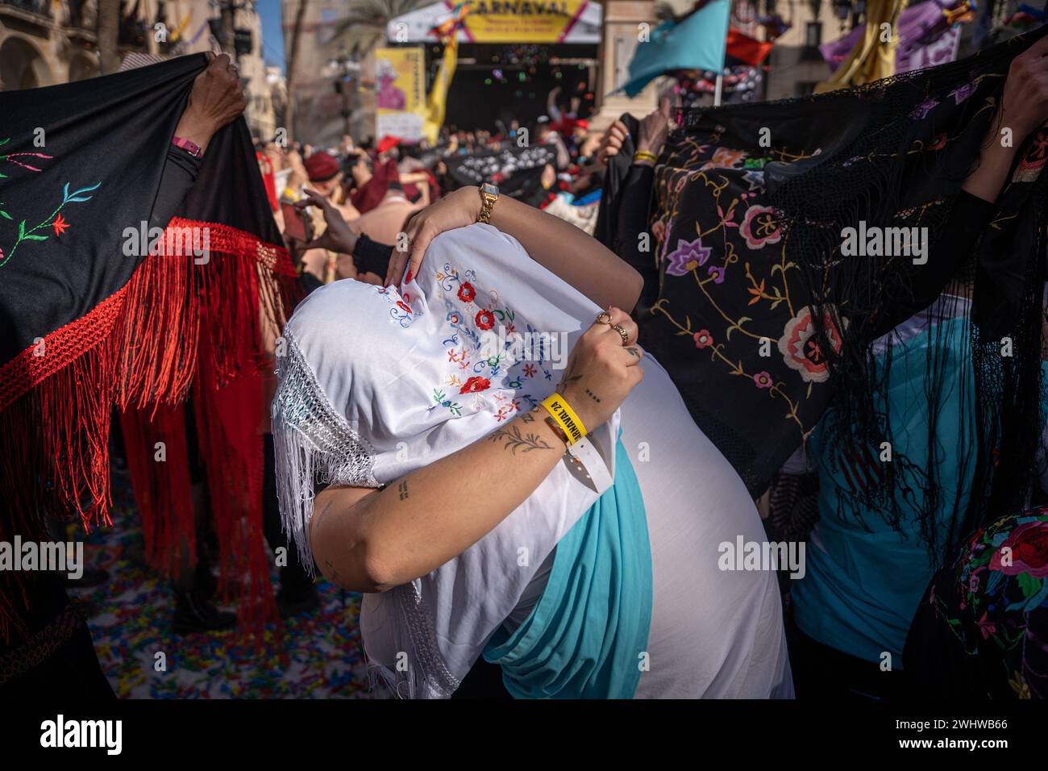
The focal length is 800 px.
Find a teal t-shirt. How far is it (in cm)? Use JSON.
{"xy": [879, 554], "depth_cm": 118.4}
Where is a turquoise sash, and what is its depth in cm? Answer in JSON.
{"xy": [587, 606], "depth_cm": 90.8}
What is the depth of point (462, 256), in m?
1.012
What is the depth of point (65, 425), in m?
1.115
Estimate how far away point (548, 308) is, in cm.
99.0
